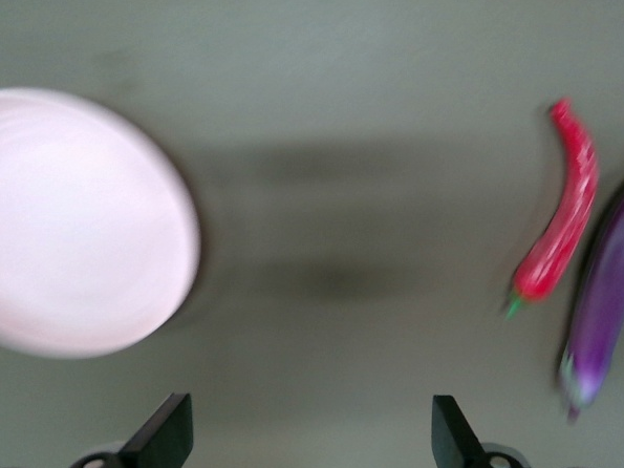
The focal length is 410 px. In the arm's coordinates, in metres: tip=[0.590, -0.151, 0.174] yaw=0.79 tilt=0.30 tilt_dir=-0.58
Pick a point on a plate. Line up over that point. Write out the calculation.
Plate: pixel (101, 239)
Spot straight below the gripper: (311, 242)
Error right in the image ≈ -0.164 m
Error up in the image ≈ 0.012 m
Image right, in the arm's axes = (cos(yaw), sin(yaw)) = (cos(0.79), sin(0.79)) = (0.704, 0.710)
Image up, in the arm's axes = (-sin(yaw), cos(yaw)) = (-0.710, 0.704)
Move = error right × image right + error up × image up = -0.164 × (0.704, 0.710) + 0.012 × (-0.710, 0.704) = (-0.124, -0.108) m
Goal = tip + move = (0.590, -0.151) + (-0.124, -0.108) = (0.466, -0.259) m
Length of the move = √((-0.124)² + (-0.108)²) = 0.164 m
Lined up already (within 0.02 m)? 0.164 ≥ 0.02, so no
